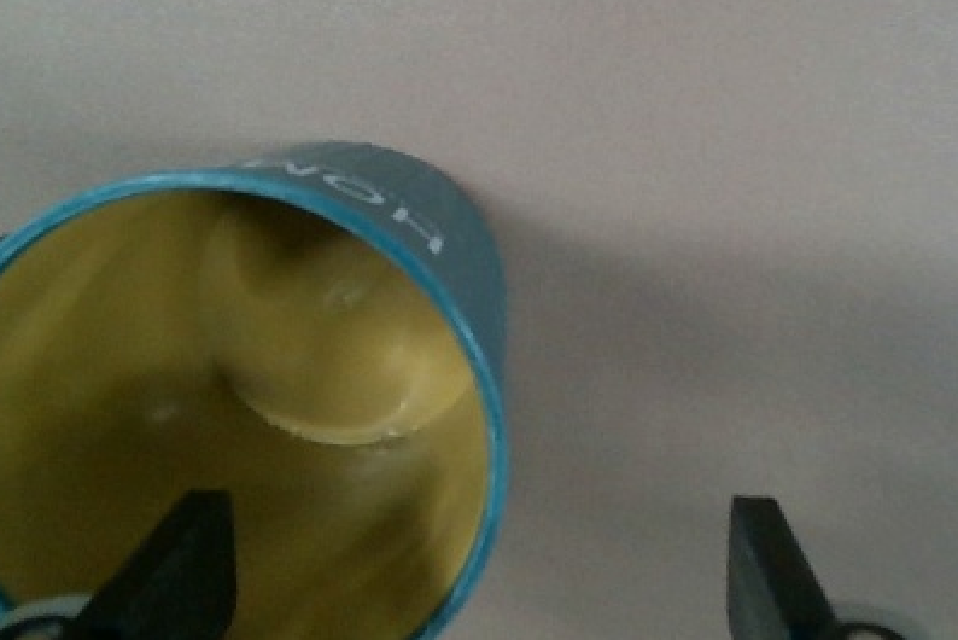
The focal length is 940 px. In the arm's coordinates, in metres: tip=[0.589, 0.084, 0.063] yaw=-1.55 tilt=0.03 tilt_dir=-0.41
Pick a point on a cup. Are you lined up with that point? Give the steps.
Cup: pixel (269, 327)
Where the gripper would land: (489, 525)
Gap right in the picture ≈ -0.057 m
Gap up in the picture ≈ 0.019 m
Picture right, in the arm's axes = (cos(yaw), sin(yaw)) = (cos(-1.55), sin(-1.55)) = (0.021, -1.000)
Picture up, in the arm's axes = (-sin(yaw), cos(yaw)) = (1.000, 0.021)
Move = gap right × picture right + gap up × picture up = -0.057 × (0.021, -1.000) + 0.019 × (1.000, 0.021) = (0.018, 0.057) m
Target = tip + move = (0.589, 0.084) + (0.018, 0.057) = (0.607, 0.141) m
Length of the move = √(0.018² + 0.057²) = 0.060 m
Lined up (within 0.02 m)? 0.060 ≥ 0.02, so no
